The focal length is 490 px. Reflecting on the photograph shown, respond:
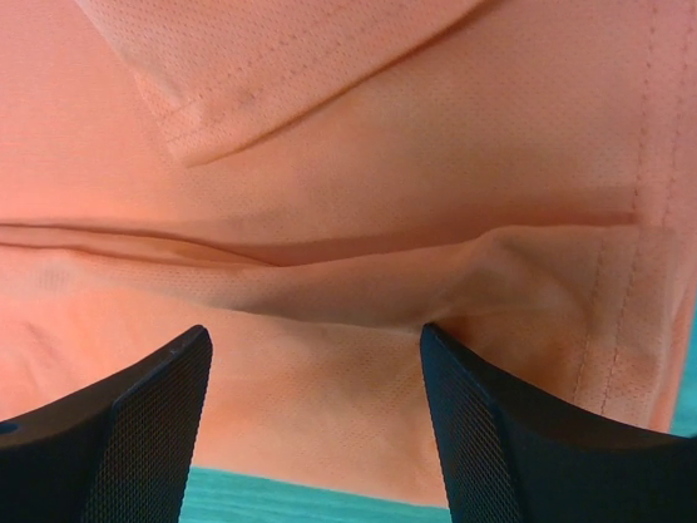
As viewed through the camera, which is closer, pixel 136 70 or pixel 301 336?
pixel 136 70

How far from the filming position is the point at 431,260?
136 millimetres

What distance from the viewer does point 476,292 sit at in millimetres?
134

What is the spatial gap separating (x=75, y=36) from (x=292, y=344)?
0.114 metres

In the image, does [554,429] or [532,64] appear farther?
[532,64]

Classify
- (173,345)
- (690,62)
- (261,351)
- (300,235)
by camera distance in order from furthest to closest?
1. (261,351)
2. (300,235)
3. (173,345)
4. (690,62)

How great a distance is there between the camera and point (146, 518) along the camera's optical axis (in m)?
0.096

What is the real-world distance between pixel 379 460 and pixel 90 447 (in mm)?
121

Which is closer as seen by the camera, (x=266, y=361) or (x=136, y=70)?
(x=136, y=70)

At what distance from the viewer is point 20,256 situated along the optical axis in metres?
0.183

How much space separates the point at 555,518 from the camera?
0.200ft

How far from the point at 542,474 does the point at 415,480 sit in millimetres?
123

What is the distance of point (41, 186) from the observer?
172 mm

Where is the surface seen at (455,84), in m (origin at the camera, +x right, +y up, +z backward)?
(0.025, 0.042, -0.117)

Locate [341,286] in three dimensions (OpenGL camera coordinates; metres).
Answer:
(-0.002, -0.008, -0.147)

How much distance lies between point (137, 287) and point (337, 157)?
0.296 ft

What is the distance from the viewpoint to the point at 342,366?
0.165m

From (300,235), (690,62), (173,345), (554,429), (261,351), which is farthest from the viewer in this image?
(261,351)

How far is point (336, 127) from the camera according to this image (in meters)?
0.131

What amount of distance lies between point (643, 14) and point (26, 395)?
0.908ft

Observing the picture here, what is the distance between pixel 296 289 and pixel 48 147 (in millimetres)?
98

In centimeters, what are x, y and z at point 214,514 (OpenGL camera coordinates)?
(-6.7, -12.6, -23.9)

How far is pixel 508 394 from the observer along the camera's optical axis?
0.092 metres
